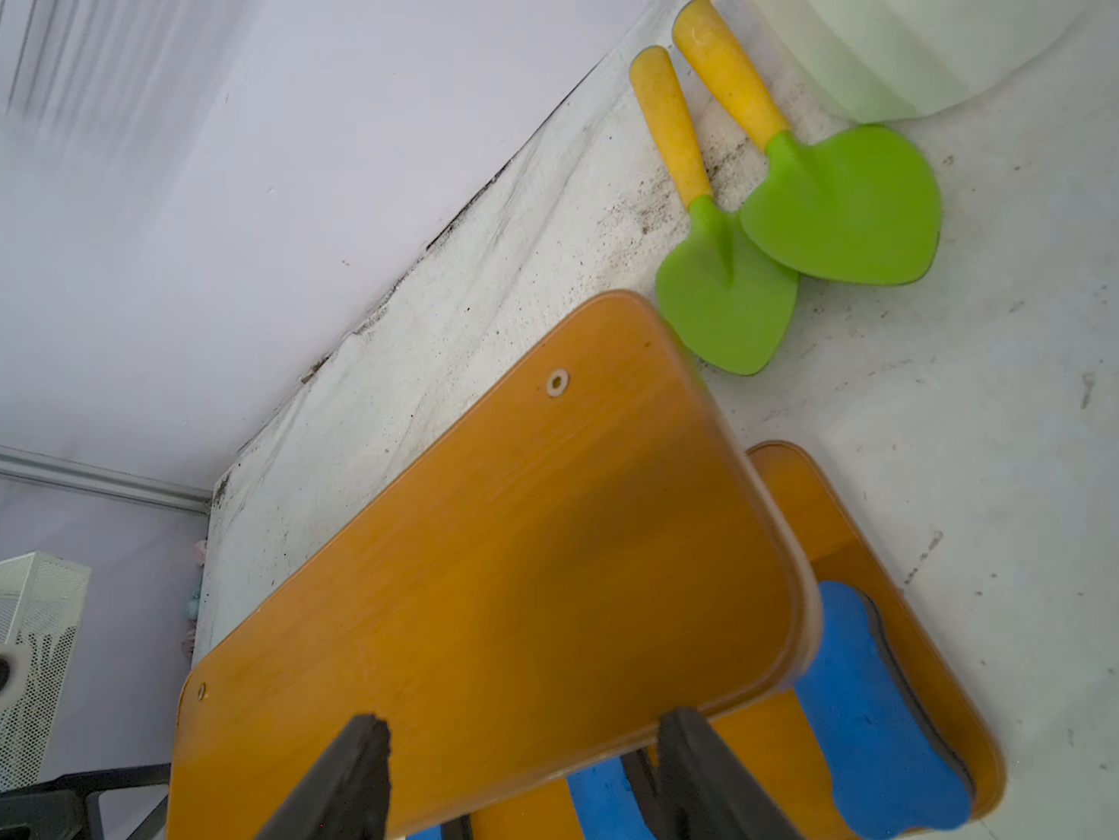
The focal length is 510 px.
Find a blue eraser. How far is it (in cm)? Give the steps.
Location: (899, 777)
Edges: (819, 744), (912, 692)
Apparent size = √((912 - 819)² + (744 - 692)²) = 107 px
Actual size ≈ 3.2 cm
Distance from the camera = focal length · actual size / apparent size = 510 · 3.2 / 107 = 15.3 cm
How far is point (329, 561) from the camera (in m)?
0.20
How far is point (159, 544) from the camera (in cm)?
78.7
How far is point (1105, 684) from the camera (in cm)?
15.5
